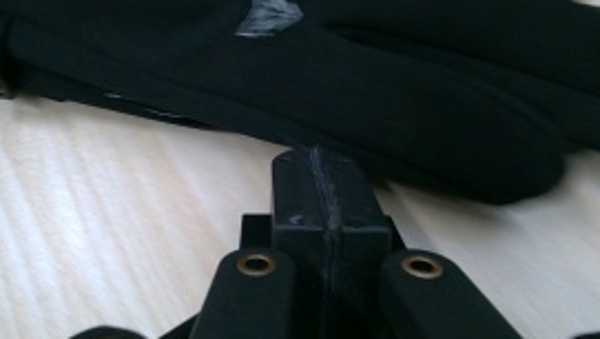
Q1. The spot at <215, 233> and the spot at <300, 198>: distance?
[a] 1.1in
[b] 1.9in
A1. [b] 1.9in

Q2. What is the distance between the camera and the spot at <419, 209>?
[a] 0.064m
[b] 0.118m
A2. [b] 0.118m

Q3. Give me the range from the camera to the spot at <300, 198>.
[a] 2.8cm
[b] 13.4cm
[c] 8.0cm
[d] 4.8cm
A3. [c] 8.0cm

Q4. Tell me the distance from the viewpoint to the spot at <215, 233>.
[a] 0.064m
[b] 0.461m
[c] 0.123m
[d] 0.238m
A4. [c] 0.123m

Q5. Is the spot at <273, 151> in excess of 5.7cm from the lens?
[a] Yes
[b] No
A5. [a] Yes

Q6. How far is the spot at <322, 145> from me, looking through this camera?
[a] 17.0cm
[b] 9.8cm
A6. [b] 9.8cm

